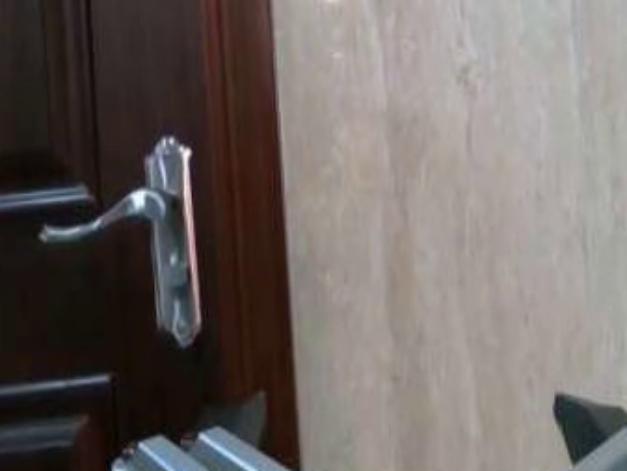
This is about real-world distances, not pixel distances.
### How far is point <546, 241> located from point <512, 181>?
~0.045m

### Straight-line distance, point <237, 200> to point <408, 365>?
~0.166m

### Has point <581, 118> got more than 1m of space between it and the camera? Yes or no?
No

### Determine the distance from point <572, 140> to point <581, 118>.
~0.016m

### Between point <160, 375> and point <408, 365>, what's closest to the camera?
Point <408, 365>

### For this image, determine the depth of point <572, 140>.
~0.465m

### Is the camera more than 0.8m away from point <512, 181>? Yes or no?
No

